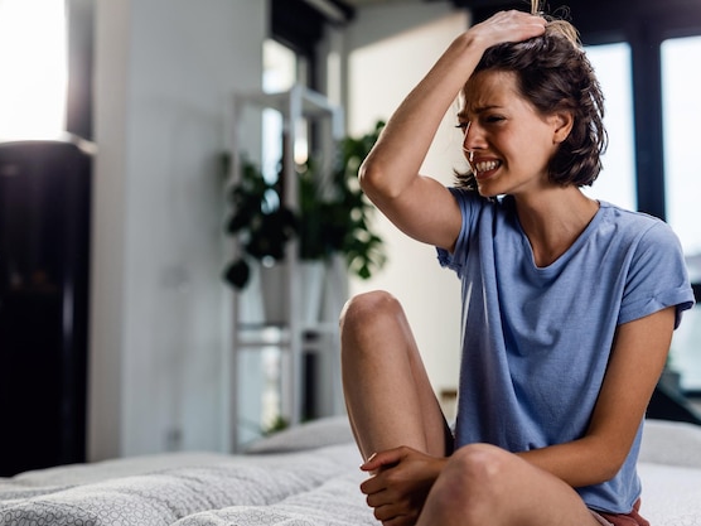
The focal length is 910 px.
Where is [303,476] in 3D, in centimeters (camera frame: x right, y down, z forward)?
(-10, 44, 188)

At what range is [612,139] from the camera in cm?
452

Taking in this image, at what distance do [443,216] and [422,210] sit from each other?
1.8 inches

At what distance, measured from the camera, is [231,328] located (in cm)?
383

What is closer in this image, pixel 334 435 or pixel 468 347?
pixel 468 347

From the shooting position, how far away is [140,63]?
133 inches

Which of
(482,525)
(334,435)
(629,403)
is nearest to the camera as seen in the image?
(482,525)

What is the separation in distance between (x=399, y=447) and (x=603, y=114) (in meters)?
0.58

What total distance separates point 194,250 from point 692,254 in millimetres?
2440

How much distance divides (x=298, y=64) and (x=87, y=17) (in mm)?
1660

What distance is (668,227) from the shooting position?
1235mm

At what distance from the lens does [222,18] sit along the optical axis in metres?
3.95

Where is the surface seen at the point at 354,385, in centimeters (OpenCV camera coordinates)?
(1, 17, 128)

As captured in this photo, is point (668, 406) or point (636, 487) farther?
point (668, 406)

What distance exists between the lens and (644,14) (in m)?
4.58

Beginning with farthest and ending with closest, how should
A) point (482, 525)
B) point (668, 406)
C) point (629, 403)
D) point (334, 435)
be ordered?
point (668, 406)
point (334, 435)
point (629, 403)
point (482, 525)

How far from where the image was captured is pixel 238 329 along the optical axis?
11.9 feet

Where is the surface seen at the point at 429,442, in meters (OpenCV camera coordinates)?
(0.12, 0.27, 1.35)

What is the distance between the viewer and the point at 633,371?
45.9 inches

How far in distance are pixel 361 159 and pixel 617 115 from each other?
1511 millimetres

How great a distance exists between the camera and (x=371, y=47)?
198 inches

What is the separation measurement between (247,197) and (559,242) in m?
2.42

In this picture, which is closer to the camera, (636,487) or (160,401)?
(636,487)
